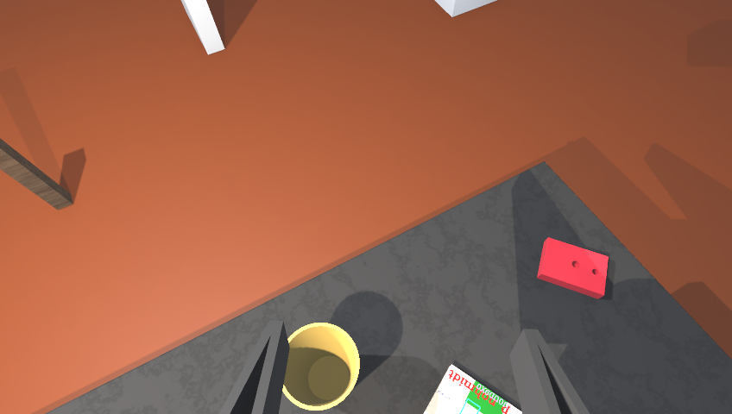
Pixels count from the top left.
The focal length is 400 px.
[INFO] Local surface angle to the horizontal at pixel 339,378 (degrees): 0
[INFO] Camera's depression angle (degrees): 60
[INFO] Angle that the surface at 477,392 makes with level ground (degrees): 0
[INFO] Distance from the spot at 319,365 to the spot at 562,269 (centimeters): 28.7
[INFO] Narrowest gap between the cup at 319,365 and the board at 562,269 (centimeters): 23.1
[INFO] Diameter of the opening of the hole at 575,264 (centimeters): 0.9
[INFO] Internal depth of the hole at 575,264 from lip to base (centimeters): 0.5
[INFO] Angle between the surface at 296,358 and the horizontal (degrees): 84
